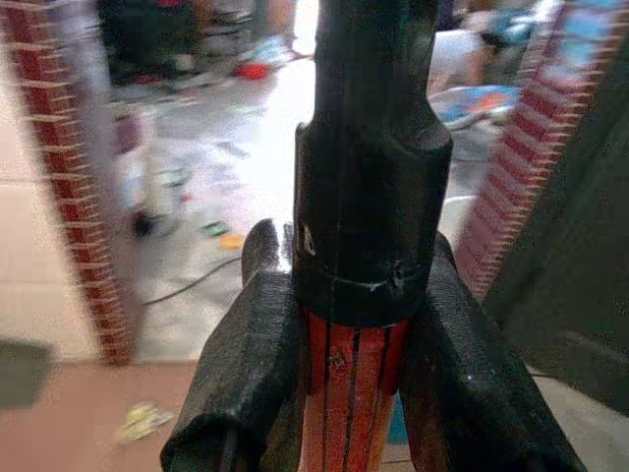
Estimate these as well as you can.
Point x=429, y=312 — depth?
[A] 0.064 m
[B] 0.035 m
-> [A] 0.064 m
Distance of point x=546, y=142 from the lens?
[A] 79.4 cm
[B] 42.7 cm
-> [A] 79.4 cm
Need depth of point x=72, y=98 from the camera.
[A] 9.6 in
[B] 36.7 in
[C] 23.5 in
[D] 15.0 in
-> [C] 23.5 in
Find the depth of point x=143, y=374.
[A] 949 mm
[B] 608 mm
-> [A] 949 mm
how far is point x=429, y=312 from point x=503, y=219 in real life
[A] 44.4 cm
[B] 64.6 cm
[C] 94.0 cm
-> [C] 94.0 cm
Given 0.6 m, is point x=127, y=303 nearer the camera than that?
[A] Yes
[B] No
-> [B] No
